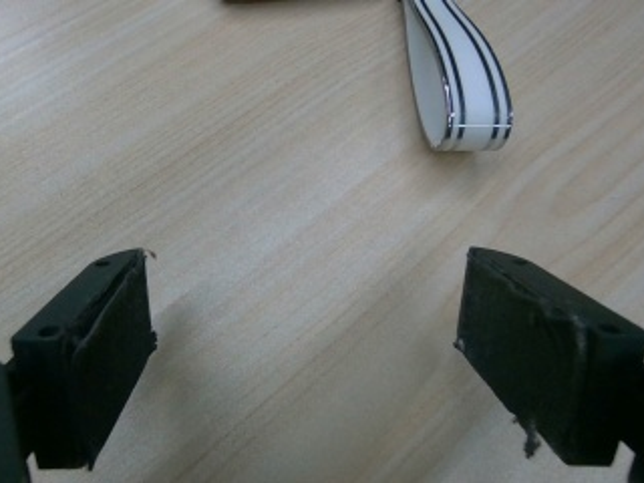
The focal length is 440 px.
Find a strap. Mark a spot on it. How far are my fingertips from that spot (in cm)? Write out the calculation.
Where the fingertips would meet: at (309, 270), depth ~ 11.4 cm
Strap: at (459, 81), depth ~ 11.9 cm
Ahead = object depth - fingertip depth = 11.9 - 11.4 = 0.5 cm
Right of the fingertips ~ 4.2 cm
Down from the fingertips ~ -5.1 cm
Straight-line distance = sqrt(ahead**2 + right**2 + down**2) = sqrt(0.5**2 + 4.2**2 + (-5.1)**2) = 6.6 cm
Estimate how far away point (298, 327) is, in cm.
11.2
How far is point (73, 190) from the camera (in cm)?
12.7
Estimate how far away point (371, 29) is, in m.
0.15
